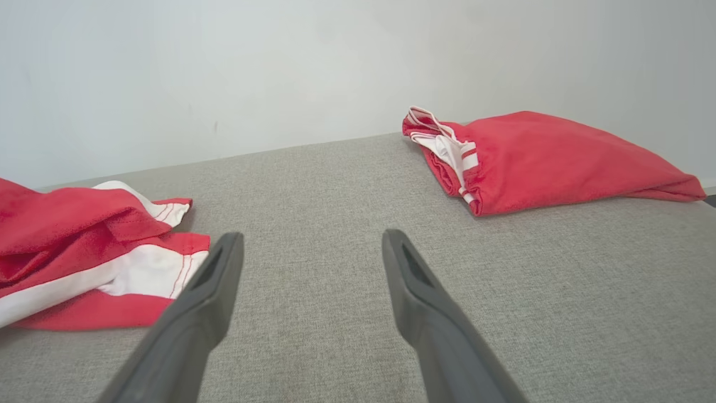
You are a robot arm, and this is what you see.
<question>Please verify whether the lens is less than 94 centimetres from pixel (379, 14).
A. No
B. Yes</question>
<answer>B.</answer>
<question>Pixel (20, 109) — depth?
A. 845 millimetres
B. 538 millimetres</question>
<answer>B.</answer>
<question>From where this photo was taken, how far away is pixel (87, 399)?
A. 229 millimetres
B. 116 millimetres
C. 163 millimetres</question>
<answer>C.</answer>
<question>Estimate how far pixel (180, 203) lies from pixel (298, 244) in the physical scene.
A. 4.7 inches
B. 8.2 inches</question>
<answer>A.</answer>
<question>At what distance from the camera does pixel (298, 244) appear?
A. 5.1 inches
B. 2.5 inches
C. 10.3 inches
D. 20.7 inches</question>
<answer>C.</answer>
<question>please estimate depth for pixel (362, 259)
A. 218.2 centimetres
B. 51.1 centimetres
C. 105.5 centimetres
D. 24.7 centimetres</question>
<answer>D.</answer>
